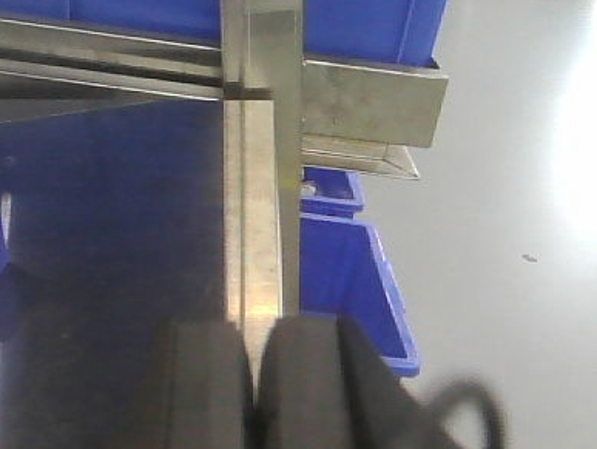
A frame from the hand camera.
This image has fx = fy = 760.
Depth-wise, of the spot at 417,70 and the spot at 310,244, the nearer is the spot at 417,70.
The range from the camera to the spot at 323,310 is 129.1 centimetres.
The spot at 185,428 and the spot at 181,318 sit about 26.4 centimetres from each other.
